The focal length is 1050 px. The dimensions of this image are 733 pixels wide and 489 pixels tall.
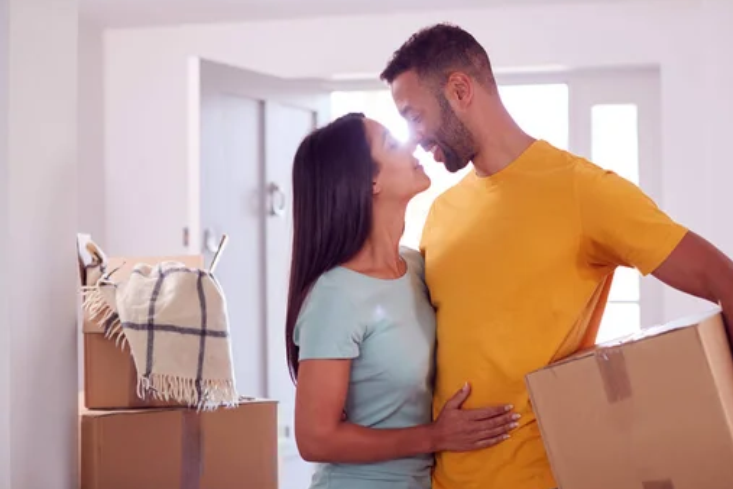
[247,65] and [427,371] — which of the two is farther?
[247,65]

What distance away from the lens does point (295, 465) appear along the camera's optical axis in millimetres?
4806

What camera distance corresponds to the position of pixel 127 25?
197 inches

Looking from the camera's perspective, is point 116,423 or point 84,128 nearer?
point 116,423

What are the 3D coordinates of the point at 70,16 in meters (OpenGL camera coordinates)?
(-0.66, 0.51, -2.36)

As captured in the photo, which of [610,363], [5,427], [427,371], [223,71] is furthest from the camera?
[223,71]

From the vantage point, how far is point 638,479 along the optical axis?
4.75 ft

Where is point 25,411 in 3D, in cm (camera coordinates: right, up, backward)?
(-71, -35, -220)

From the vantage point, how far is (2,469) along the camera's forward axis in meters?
2.16

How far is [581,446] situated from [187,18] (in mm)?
3799

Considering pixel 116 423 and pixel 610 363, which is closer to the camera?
pixel 610 363

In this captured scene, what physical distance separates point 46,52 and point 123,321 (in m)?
0.60

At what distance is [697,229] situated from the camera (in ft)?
14.6

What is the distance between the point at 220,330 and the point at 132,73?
3.03 meters

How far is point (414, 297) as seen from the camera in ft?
5.72

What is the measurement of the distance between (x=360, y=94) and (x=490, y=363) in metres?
6.47

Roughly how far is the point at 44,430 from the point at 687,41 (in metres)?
3.32

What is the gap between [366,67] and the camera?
15.8ft

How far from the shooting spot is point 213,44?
16.4 ft

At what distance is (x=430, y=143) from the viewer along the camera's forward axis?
1854 mm

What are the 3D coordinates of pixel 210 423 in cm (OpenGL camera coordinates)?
(-35, -40, -240)

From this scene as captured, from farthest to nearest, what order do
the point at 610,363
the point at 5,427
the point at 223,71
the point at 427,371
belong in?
the point at 223,71
the point at 5,427
the point at 427,371
the point at 610,363

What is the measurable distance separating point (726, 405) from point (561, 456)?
24 cm
